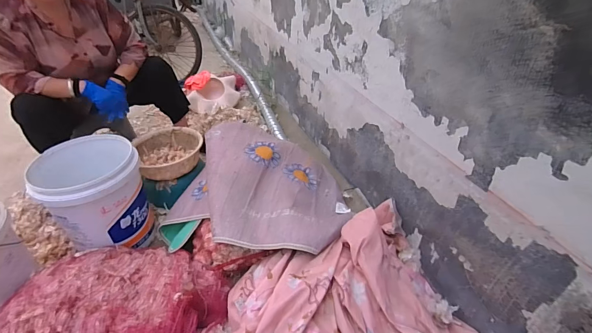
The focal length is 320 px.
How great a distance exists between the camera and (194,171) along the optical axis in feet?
4.543

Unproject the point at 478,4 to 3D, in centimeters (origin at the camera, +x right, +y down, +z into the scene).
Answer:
(35.1, -31.2, 62.2)

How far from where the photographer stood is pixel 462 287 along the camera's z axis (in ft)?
2.793

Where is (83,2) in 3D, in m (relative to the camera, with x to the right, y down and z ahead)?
(-0.835, -0.645, 1.275)

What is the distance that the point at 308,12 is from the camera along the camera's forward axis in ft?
4.583

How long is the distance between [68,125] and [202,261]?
81.3 centimetres

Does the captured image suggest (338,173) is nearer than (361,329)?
No

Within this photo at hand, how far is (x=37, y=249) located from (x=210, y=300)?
0.666m

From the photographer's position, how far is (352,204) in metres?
1.319

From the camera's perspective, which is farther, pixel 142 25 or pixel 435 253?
pixel 142 25

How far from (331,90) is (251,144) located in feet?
1.335

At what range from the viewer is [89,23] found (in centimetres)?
129.5

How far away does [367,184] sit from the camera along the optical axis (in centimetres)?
121.6

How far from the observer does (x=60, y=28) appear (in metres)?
1.228

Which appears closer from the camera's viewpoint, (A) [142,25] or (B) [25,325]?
(B) [25,325]

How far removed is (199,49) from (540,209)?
234.3 centimetres

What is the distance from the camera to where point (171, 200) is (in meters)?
1.333

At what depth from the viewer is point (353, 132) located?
1257 millimetres

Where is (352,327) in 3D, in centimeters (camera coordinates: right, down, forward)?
(13.4, 38.0, 76.5)

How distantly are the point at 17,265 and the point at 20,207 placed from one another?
1.773 feet

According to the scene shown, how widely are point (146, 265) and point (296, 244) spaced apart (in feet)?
1.570

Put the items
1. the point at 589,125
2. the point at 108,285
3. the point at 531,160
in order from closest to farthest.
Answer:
1. the point at 589,125
2. the point at 531,160
3. the point at 108,285

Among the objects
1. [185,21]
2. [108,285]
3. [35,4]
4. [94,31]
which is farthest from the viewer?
[185,21]
